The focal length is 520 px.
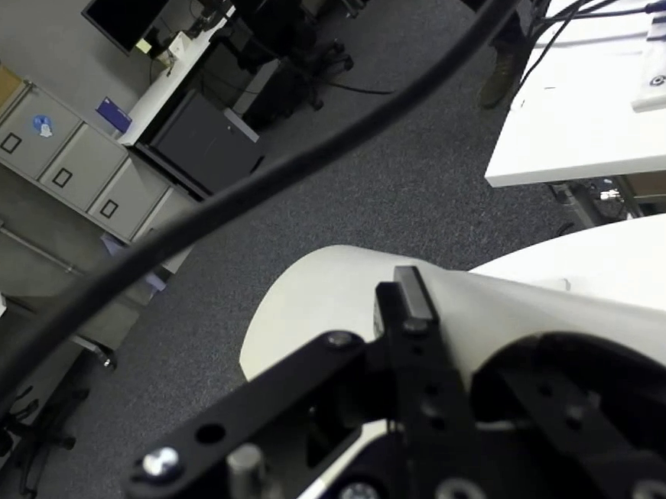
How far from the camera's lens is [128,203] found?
3.12 meters

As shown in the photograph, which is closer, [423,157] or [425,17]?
[423,157]

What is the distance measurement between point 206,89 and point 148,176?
32.45 inches

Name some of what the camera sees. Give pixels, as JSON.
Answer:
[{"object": "black cable", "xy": [260, 186]}, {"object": "paper", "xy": [322, 300]}]

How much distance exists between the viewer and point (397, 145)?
2372mm

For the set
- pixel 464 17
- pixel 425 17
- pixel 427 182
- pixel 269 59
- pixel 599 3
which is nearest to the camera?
pixel 599 3

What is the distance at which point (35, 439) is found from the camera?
3.19 m

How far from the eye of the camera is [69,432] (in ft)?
10.09

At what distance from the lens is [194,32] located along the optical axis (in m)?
3.48

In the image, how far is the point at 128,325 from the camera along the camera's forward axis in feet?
10.99

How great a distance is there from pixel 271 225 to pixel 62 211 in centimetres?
128.7

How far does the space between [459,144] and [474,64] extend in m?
0.48

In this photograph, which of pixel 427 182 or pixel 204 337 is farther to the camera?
pixel 204 337

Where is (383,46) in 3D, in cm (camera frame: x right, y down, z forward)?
(29.3, -118.7, 304.9)

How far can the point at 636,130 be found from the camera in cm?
60.2

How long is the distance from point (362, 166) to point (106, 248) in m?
1.74

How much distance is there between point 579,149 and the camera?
2.108 feet

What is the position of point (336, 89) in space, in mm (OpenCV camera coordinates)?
(17, -977, 3177)
